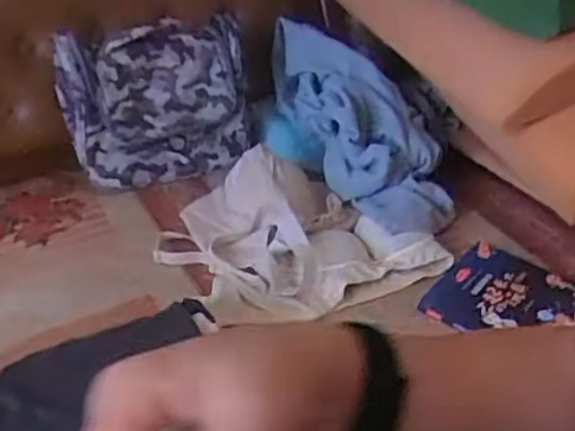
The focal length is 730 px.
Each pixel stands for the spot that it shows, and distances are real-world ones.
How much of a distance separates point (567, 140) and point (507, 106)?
4.84 inches

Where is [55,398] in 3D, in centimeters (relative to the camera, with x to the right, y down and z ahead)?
(-21.4, 16.9, 68.3)

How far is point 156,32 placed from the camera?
3.144ft

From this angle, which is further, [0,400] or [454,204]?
[454,204]

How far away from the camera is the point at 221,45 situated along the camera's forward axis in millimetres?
970

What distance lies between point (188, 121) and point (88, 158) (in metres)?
0.144

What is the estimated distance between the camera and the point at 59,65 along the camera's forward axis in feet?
3.131

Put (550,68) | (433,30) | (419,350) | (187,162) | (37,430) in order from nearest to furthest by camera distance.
(419,350)
(37,430)
(550,68)
(433,30)
(187,162)

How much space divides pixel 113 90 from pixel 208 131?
14.7cm

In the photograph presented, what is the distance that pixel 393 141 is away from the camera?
3.045 ft

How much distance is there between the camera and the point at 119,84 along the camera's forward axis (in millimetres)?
976

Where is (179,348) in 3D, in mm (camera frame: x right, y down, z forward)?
(-40, 50, 274)

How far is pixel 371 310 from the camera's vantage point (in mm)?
853

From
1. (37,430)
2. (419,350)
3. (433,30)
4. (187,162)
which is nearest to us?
(419,350)

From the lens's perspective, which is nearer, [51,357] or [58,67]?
[51,357]

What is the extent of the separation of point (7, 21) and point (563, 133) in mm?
795

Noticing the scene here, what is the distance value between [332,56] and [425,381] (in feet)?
2.293

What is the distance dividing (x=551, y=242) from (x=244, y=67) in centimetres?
47.0

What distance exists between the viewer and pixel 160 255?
92.3 centimetres

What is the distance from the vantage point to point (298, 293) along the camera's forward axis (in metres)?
0.834

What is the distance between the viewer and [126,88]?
3.204 ft

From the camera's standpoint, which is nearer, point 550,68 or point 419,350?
point 419,350

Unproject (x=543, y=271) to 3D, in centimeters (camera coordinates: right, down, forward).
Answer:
(31.4, 6.9, 87.8)
